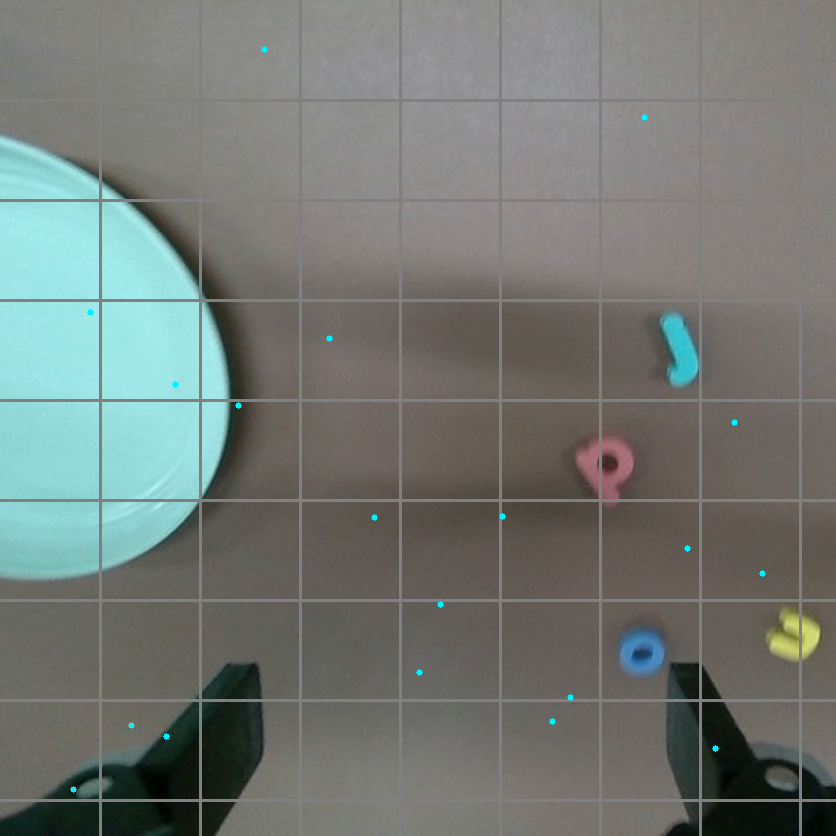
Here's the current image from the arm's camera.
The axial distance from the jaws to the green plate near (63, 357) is 5.9 inches.
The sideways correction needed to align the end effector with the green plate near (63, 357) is 7.6 inches left.
